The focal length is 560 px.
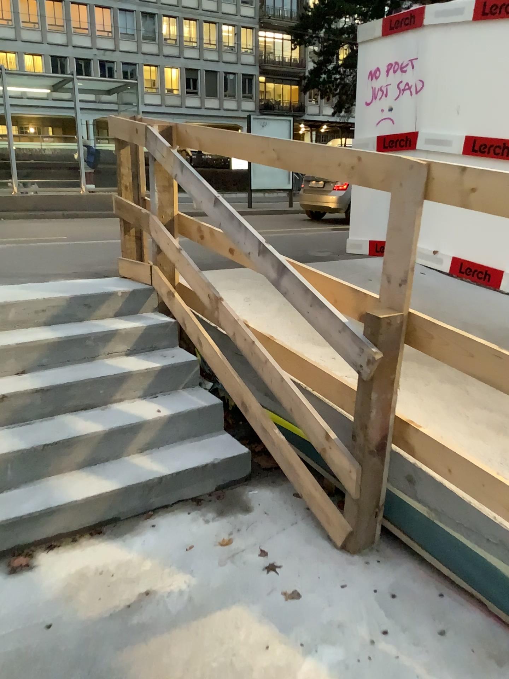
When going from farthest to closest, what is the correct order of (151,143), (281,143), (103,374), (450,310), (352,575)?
(450,310)
(151,143)
(103,374)
(281,143)
(352,575)

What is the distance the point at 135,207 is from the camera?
3.88 m

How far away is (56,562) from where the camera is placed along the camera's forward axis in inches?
88.3

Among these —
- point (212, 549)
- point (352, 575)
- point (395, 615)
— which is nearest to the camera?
point (395, 615)

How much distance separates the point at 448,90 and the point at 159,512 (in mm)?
3986

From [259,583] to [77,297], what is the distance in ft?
6.96

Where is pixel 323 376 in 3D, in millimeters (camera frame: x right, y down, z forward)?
(323, 206, 2598)

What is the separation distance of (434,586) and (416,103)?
4.17 metres

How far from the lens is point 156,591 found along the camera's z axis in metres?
2.09

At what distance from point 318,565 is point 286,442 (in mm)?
594

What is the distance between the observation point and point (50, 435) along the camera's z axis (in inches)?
105

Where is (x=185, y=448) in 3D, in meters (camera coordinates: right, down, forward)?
(-0.34, 0.59, 2.86)

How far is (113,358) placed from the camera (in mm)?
3119

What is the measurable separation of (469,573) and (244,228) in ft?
5.44

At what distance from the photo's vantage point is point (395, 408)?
2.46 metres

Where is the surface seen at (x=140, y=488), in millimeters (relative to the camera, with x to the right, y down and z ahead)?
(-513, 708, 2555)

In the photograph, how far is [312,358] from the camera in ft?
9.23

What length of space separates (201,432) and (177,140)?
5.23 ft

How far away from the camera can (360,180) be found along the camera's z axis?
2.12 m

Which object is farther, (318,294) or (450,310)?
(450,310)

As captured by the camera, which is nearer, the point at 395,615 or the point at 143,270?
the point at 395,615

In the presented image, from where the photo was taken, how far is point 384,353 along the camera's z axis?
2.00 metres
